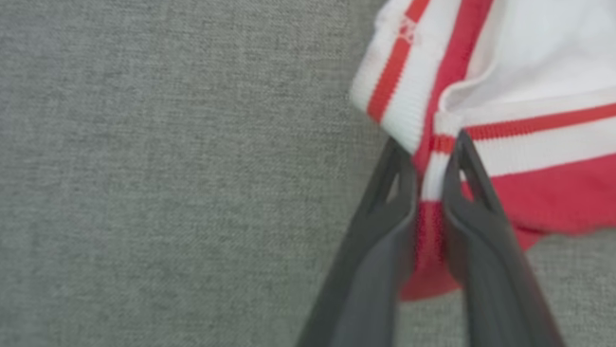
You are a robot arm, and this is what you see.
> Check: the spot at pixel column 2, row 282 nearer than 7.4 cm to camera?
No.
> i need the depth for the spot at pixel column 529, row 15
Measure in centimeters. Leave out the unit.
11.2
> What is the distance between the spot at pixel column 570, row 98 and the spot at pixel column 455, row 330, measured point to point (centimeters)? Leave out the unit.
7.5
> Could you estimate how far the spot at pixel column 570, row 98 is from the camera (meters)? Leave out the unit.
0.120
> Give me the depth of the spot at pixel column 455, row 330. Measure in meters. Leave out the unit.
0.133
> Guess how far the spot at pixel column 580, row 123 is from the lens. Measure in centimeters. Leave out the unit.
11.9
